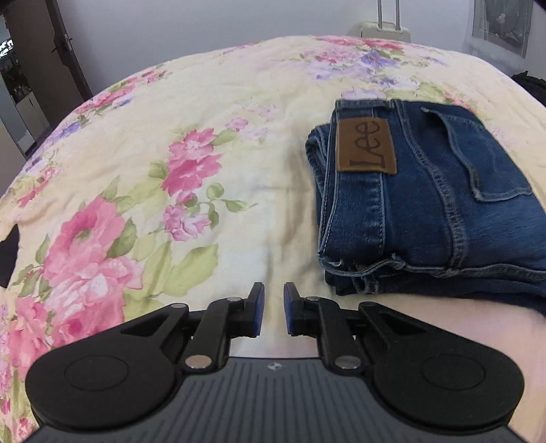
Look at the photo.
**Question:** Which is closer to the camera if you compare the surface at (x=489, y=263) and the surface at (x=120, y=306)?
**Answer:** The surface at (x=489, y=263)

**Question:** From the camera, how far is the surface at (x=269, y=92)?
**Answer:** Around 41 cm

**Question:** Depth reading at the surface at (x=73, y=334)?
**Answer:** Around 18 cm

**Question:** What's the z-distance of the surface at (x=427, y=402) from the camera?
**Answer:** Around 4 cm

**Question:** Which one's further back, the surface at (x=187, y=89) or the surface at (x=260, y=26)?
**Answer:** The surface at (x=260, y=26)

